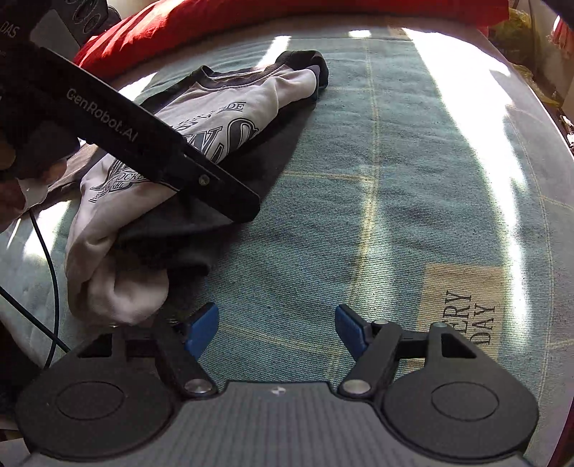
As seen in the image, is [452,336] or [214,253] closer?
[452,336]

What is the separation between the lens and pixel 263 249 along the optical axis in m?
0.23

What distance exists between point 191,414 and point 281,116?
0.30 metres

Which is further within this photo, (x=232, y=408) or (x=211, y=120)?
(x=211, y=120)

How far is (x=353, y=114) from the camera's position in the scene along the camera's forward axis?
0.888 feet

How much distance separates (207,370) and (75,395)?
6.38 inches

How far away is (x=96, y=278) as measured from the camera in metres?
0.16

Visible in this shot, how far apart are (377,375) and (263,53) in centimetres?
50.3

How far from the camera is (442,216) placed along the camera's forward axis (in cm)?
19.8

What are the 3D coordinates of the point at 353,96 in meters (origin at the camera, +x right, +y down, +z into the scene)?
(0.096, -0.188, 0.287)

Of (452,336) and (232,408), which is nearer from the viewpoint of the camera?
(232,408)

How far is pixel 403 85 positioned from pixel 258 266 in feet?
0.99

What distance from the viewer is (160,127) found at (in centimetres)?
15.1

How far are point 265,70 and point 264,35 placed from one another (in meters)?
0.21

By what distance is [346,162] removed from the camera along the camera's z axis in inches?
9.61

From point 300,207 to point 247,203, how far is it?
51 millimetres

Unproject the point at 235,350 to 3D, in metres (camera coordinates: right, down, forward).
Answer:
(-0.032, 0.080, 0.194)

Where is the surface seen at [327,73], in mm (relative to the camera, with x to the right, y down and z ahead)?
(66, -229, 295)

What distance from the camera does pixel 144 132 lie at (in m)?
0.15

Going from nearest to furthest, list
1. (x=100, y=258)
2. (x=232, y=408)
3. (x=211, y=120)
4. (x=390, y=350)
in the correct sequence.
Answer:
(x=232, y=408) < (x=390, y=350) < (x=100, y=258) < (x=211, y=120)

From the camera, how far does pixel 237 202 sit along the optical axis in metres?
0.20

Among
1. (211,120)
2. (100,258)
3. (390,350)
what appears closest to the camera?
(390,350)

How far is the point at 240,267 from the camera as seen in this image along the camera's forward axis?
0.23 m
